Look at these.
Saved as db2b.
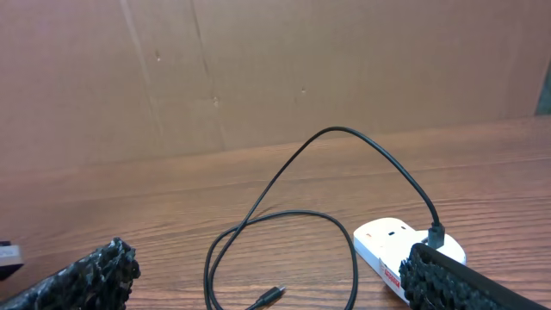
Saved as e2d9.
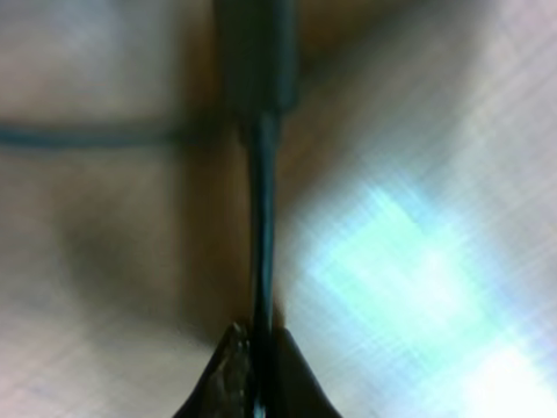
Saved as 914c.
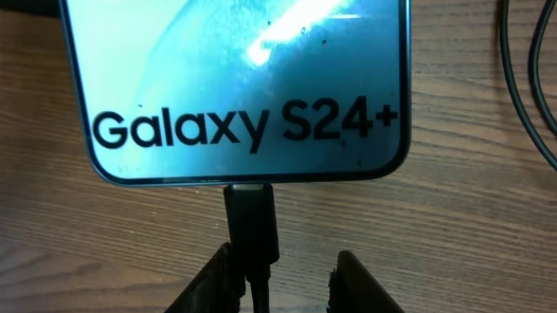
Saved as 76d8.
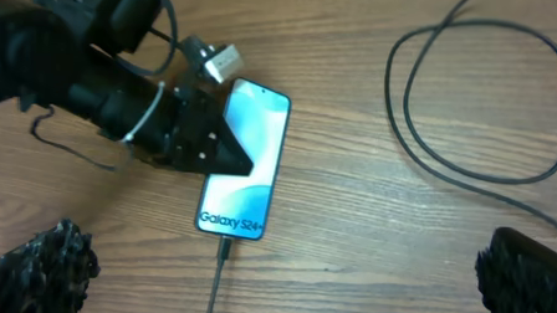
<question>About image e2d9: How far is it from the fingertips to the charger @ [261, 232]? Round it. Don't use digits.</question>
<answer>three centimetres</answer>
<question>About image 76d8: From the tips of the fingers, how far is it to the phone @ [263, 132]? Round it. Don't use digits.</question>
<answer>thirty-five centimetres</answer>
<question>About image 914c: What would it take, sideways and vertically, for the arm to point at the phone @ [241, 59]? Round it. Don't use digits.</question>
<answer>left: one centimetre, up: six centimetres</answer>
